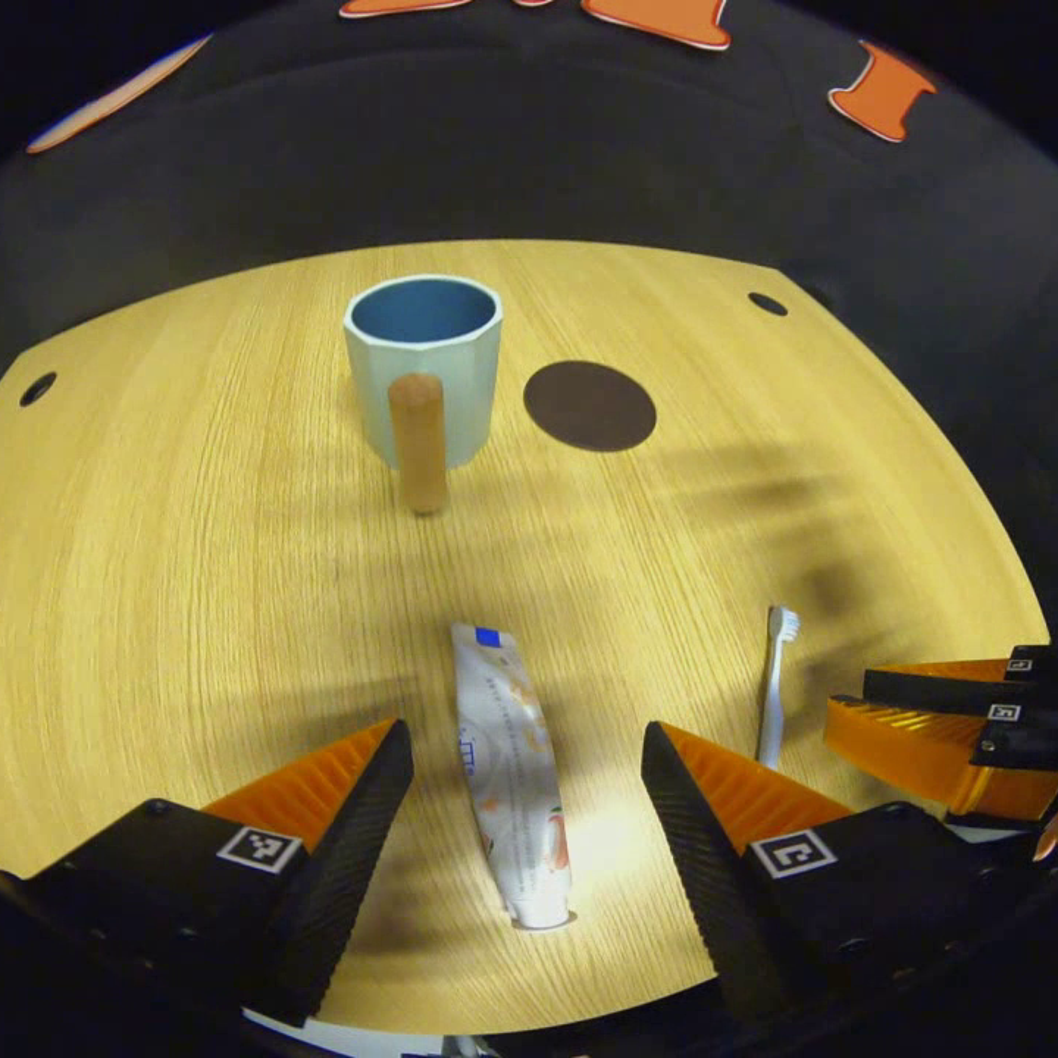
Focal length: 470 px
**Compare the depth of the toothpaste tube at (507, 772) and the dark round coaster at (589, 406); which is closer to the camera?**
The toothpaste tube

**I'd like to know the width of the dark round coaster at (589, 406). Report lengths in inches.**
Roughly 4 in

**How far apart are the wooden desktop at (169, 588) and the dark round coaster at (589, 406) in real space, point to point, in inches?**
Roughly 11 in

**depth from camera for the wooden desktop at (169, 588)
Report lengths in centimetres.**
Roughly 20 cm

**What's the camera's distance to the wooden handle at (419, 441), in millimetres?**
Roughly 180 mm

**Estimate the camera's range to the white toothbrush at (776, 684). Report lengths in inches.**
Roughly 8 in

